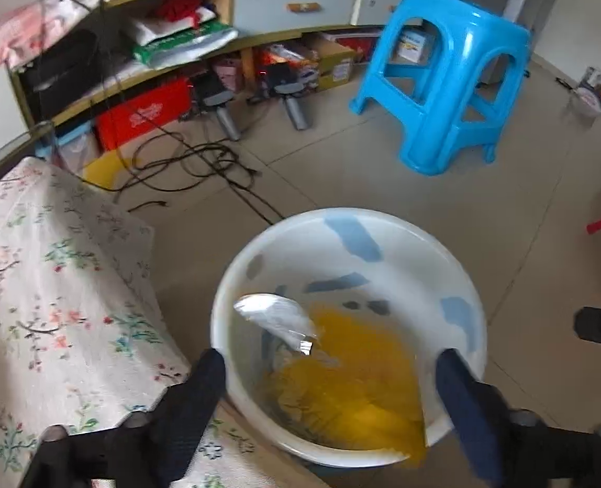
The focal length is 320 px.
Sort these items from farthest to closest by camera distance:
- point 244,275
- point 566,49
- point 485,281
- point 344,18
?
point 566,49
point 344,18
point 485,281
point 244,275

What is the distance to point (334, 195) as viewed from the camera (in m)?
0.677

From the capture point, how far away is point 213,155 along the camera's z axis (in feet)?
2.343

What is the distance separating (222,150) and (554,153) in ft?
4.275

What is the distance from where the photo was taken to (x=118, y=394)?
0.139 meters

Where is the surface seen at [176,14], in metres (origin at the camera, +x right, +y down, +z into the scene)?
(-0.319, -0.564, 0.602)

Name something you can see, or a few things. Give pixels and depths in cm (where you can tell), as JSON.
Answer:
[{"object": "silvery clear wrapper", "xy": [280, 316]}, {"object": "blue stool", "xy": [447, 78], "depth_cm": 59.8}, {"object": "floral tablecloth", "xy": [55, 292]}, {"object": "yellow wrapper", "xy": [358, 387]}, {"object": "white plastic bin", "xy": [351, 240], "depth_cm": 25.4}]

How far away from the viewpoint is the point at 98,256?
7.89 inches

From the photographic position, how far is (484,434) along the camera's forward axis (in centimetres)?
5.9

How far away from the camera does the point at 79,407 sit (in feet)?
0.427

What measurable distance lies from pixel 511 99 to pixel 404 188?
46.9cm

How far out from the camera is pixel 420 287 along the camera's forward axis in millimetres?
255

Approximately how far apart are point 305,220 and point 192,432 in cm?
18.4

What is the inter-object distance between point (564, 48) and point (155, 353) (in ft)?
12.915

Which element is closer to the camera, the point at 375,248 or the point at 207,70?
the point at 375,248

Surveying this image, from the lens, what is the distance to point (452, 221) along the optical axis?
67.4 cm

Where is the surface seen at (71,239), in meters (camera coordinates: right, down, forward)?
(-0.172, -0.007, 0.198)
